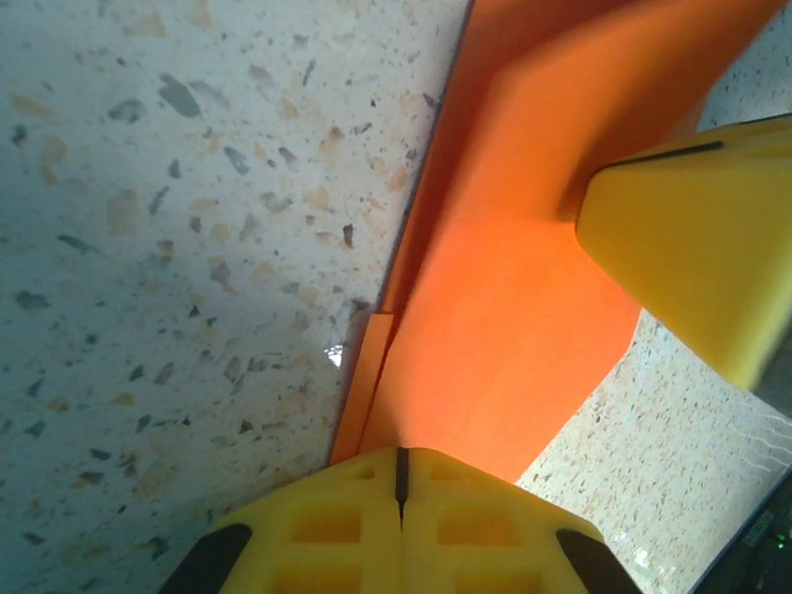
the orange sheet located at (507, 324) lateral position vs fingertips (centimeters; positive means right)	+2.2
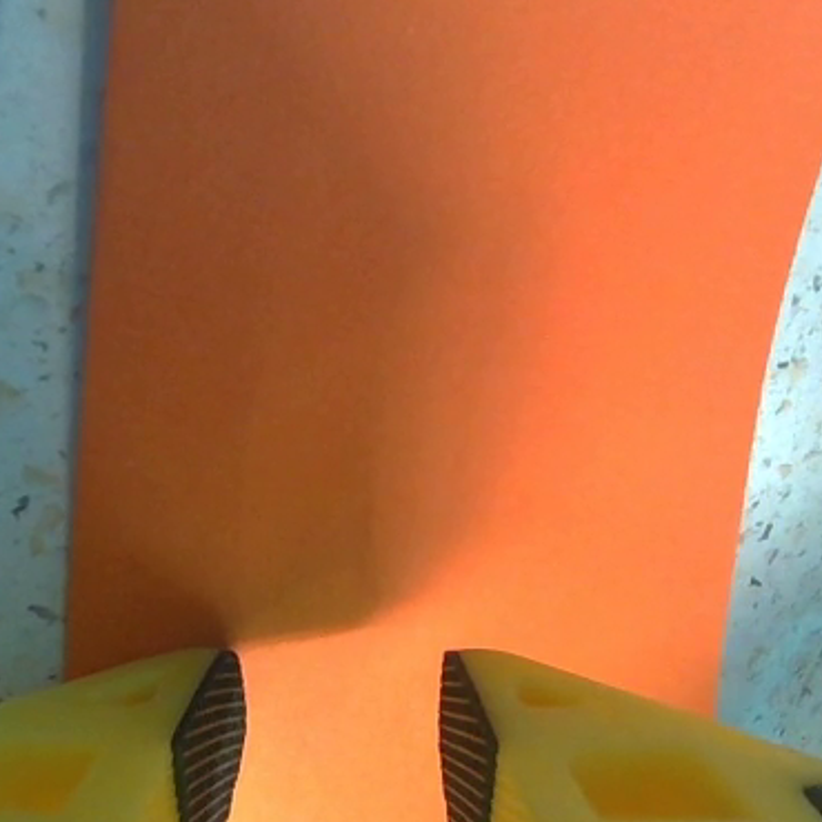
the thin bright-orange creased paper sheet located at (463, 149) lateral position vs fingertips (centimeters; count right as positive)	+1.2
